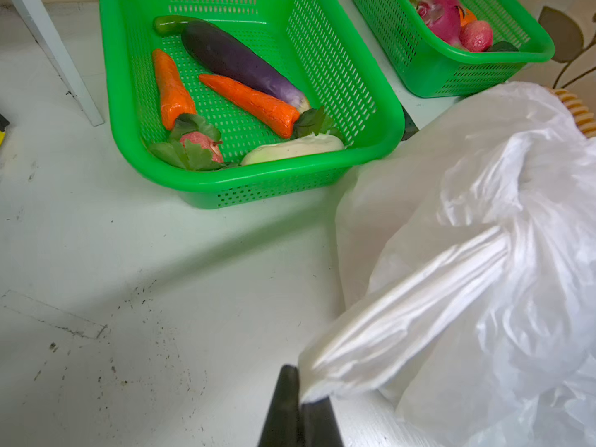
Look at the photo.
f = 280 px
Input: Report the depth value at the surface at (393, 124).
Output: From where the picture was taken, the surface at (393, 124) is about 27.9 cm away.
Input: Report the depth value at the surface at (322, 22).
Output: From where the picture was taken, the surface at (322, 22) is about 36.5 cm away.
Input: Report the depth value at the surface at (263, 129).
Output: From where the picture was taken, the surface at (263, 129) is about 35.8 cm away.
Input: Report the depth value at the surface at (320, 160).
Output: From where the picture was taken, the surface at (320, 160) is about 23.4 cm away.
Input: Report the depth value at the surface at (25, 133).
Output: From where the picture was taken, the surface at (25, 133) is about 29.4 cm away.
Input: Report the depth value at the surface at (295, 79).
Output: From where the picture was taken, the surface at (295, 79) is about 41.4 cm away.
